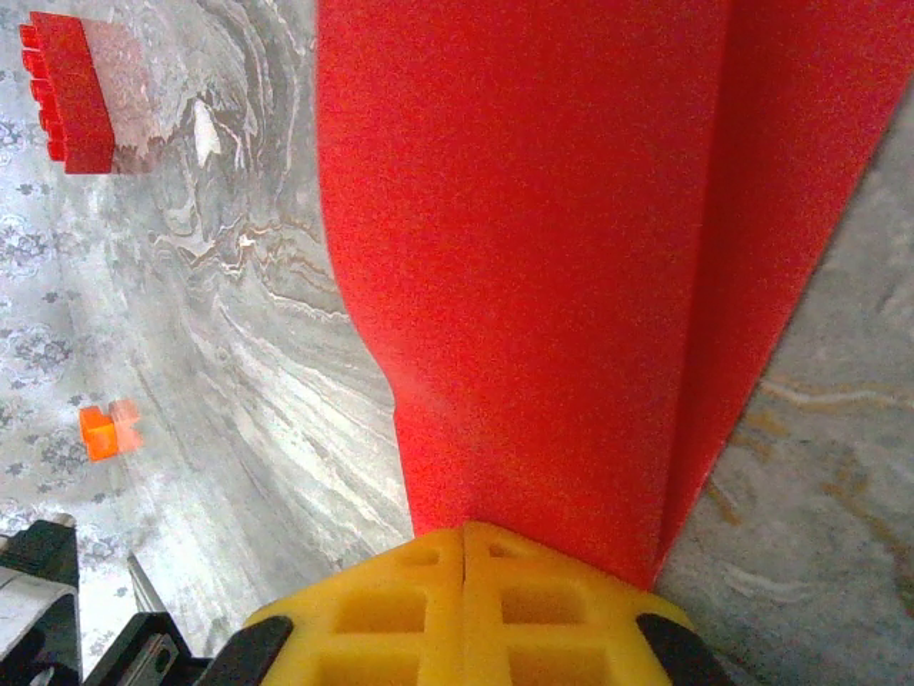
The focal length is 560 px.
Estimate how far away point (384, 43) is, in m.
0.083
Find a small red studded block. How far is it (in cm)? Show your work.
Location: (74, 120)
Opposite edges: (38, 101), (98, 84)
Span in pixels = sqrt((98 - 38)**2 + (101 - 84)**2) = 62 px
Actual span ~ 2.6 cm
Depth = focal length * actual span / span in pixels = 560 * 2.6 / 62 = 23.5 cm
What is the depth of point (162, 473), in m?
0.337
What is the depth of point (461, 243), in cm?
8.0
